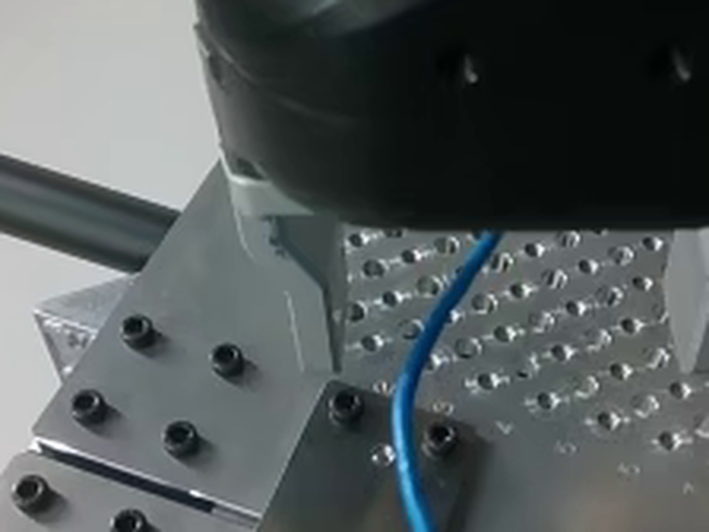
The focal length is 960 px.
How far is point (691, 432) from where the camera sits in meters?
0.30

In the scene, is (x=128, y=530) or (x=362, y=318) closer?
(x=128, y=530)

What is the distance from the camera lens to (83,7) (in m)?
1.54

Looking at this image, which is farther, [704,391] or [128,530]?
[704,391]

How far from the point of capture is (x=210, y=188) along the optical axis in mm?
359

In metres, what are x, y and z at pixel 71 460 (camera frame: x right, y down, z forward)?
(-0.083, 0.058, 0.292)

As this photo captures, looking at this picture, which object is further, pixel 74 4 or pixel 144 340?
pixel 74 4

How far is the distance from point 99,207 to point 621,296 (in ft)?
0.68

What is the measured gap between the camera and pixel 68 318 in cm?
34.2

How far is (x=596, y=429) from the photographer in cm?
29.9

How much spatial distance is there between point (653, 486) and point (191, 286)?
0.538 ft

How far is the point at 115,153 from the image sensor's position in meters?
1.35

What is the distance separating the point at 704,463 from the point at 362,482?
0.11 m

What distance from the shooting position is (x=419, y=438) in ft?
0.95

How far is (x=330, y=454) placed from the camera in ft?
0.94

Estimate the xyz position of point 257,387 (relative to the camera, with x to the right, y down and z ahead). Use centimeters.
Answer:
(-3.0, 3.8, 30.6)

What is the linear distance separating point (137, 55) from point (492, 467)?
1.30 m
